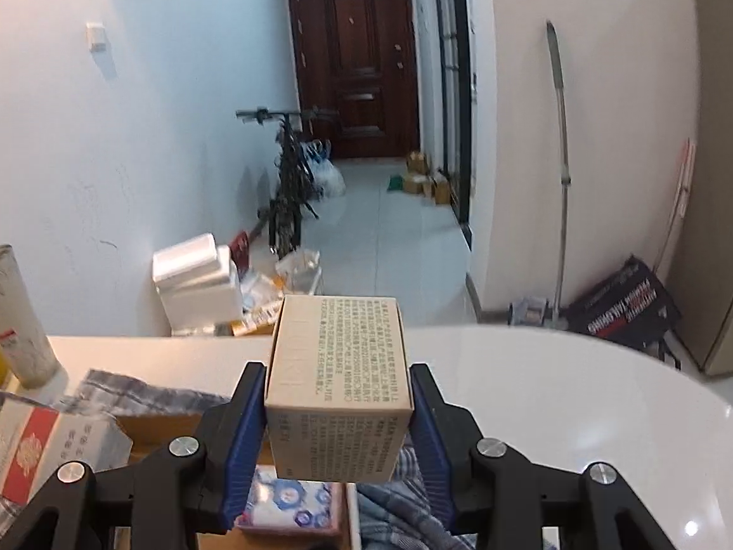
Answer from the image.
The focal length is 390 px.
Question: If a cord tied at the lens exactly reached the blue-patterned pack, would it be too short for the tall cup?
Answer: yes

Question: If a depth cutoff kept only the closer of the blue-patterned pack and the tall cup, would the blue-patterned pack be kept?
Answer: yes

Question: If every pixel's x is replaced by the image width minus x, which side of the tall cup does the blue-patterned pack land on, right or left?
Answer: left

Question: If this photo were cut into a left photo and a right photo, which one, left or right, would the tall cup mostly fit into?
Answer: left

